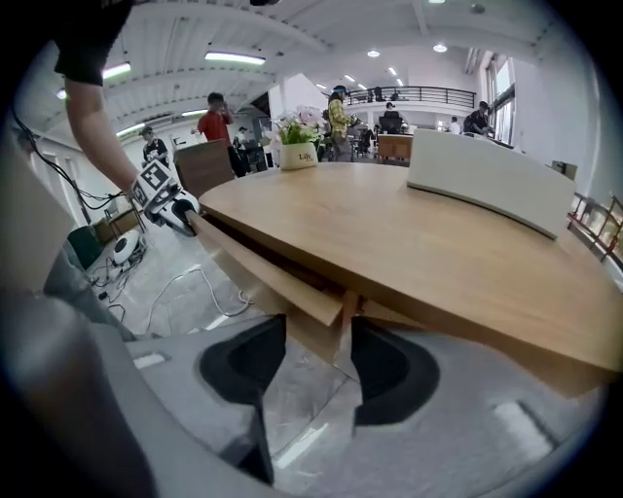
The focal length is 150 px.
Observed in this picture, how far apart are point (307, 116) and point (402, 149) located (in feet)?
8.420

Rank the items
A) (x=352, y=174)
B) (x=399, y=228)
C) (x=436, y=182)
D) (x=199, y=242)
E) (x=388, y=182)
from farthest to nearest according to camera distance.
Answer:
(x=199, y=242) > (x=352, y=174) > (x=388, y=182) > (x=436, y=182) > (x=399, y=228)

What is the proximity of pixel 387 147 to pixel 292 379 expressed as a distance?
3074 millimetres

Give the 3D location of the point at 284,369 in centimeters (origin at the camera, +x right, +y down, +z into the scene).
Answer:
(-9.1, 38.0, 36.7)

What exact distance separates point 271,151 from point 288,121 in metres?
4.224

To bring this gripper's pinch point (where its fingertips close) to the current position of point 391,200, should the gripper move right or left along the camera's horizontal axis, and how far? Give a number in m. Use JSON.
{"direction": "right", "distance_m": 0.091}

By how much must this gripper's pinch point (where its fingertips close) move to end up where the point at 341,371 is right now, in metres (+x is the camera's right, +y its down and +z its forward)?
(0.084, 0.317, 0.244)

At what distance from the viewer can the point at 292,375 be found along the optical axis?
350 millimetres

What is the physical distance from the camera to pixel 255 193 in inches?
8.96

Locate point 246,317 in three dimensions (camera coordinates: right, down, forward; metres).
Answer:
(-0.271, 0.291, 0.524)

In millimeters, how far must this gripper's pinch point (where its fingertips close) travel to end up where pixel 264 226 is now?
79

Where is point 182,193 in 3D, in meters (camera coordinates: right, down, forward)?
(-0.336, -0.132, 0.290)

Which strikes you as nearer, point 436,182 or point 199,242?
point 436,182

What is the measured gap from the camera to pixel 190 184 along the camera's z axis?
1045 mm

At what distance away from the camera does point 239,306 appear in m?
0.560

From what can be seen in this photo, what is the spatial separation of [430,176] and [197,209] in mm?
488

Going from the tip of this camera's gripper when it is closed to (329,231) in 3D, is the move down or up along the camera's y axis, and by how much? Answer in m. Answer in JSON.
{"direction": "up", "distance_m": 0.063}

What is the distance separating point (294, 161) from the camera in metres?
0.414

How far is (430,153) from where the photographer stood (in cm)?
14.5

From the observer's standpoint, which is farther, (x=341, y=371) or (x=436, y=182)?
(x=341, y=371)

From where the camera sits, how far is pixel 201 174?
1.084 m

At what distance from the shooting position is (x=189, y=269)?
2.569 feet

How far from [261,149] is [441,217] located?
17.900 feet

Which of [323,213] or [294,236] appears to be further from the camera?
[323,213]

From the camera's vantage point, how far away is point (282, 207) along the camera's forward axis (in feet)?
0.506

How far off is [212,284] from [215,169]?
113.2cm

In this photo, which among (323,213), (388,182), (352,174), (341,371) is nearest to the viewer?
(323,213)
